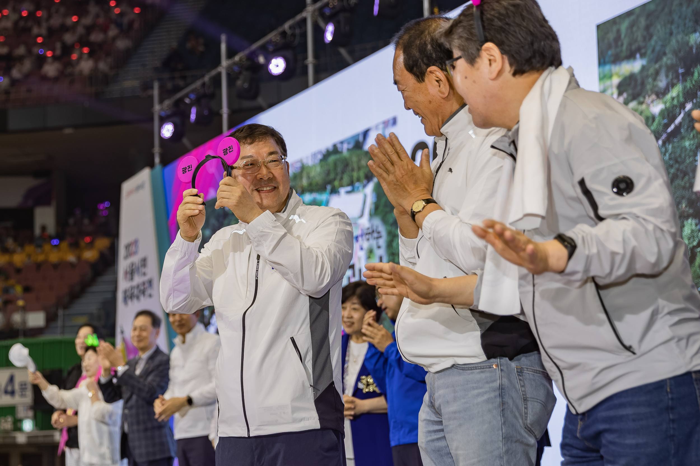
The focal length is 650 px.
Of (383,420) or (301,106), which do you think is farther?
(301,106)

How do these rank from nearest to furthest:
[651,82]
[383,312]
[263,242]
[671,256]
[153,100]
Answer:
1. [671,256]
2. [263,242]
3. [651,82]
4. [383,312]
5. [153,100]

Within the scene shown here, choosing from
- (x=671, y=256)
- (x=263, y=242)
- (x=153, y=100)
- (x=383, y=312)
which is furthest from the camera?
(x=153, y=100)

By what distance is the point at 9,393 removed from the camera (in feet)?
28.8

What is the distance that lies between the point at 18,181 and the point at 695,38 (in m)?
18.6

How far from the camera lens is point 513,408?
1518 mm

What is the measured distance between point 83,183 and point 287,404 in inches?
729

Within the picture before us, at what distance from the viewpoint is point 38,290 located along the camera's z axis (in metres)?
15.1

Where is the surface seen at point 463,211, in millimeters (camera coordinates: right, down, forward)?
(274, -52, 1576)

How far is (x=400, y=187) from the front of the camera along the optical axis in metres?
1.70

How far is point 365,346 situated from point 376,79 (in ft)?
7.55

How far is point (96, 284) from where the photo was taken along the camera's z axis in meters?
15.2

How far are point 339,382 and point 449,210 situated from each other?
76 cm

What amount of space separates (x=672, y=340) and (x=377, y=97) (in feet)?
13.1

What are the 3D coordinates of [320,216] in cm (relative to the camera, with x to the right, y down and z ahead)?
(-10, -6, 229)

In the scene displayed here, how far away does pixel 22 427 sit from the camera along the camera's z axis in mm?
8820

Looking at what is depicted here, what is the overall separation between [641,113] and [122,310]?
6950mm

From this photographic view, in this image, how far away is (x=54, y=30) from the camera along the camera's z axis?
640 inches

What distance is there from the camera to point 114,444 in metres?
5.39

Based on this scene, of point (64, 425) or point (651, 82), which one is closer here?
point (651, 82)

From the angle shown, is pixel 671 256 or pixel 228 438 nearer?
pixel 671 256

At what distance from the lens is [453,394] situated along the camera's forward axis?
1.57 meters

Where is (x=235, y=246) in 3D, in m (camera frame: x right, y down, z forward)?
(-0.40, 0.05, 2.28)
